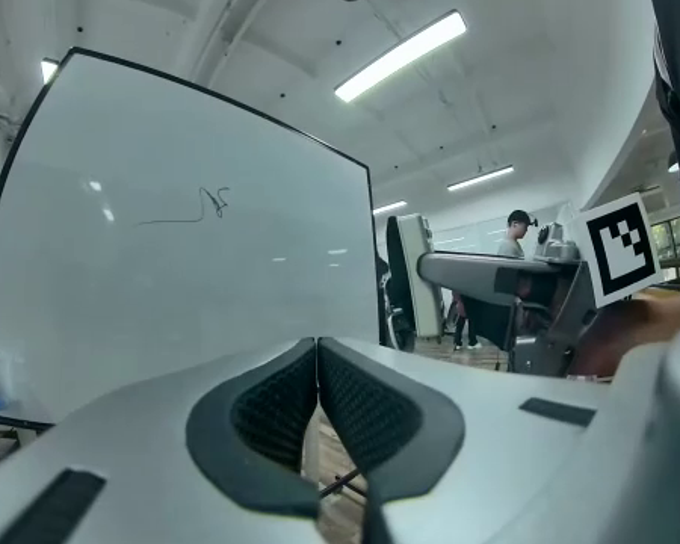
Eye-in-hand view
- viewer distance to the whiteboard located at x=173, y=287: 0.4 metres
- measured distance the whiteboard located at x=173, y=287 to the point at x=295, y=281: 0.4 metres
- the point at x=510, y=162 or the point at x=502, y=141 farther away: The point at x=510, y=162
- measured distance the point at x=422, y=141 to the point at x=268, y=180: 4.1 metres
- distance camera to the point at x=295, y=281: 0.7 metres
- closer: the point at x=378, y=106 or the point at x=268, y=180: The point at x=268, y=180
